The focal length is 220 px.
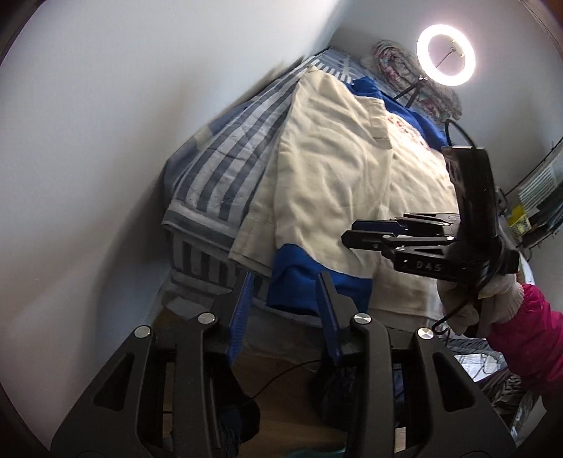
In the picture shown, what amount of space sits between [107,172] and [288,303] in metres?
0.168

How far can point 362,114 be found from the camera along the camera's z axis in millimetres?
388

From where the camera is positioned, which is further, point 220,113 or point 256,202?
point 220,113

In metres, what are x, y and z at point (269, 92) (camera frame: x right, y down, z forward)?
(-0.023, -0.222, 0.326)

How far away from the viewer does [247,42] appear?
20.7 cm

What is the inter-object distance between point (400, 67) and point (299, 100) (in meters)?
1.185

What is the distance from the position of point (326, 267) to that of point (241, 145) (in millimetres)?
161

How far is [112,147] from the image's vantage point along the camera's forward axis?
0.372 ft

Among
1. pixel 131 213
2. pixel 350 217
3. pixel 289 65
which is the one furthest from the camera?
pixel 289 65

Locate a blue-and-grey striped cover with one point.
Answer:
[225,166]

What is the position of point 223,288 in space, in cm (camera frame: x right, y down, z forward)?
(-7.0, 7.8, 24.2)

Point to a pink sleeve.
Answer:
(528, 338)

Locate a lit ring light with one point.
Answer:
(446, 55)

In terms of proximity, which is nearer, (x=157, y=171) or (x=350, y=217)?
(x=157, y=171)

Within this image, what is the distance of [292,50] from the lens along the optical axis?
0.408 metres

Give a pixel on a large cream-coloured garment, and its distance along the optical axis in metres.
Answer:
(327, 183), 0.250 metres

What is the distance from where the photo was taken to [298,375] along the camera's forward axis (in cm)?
39.8

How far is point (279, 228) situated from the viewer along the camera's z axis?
198 millimetres

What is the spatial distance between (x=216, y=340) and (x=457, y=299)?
17.6 cm

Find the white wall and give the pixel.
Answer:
[106, 123]

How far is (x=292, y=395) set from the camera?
1.213 feet

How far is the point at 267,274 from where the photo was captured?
18.2 centimetres
